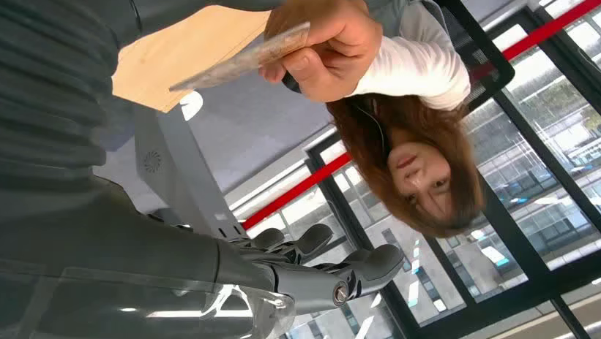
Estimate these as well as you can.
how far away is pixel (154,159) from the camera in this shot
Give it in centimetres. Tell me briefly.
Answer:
The camera is separated from pixel (154,159) by 137.9cm.
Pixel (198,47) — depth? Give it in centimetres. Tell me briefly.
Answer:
The camera is separated from pixel (198,47) by 60.1cm.
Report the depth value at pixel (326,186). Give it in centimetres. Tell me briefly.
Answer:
The distance between the lens and pixel (326,186) is 419.5cm.
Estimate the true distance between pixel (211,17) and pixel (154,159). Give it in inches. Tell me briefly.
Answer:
Going straight from pixel (211,17) to pixel (154,159) covers 38.6in.
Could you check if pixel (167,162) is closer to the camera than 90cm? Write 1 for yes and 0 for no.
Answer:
0
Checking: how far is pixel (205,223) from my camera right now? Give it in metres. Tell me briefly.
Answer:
The distance from the camera to pixel (205,223) is 1.255m.
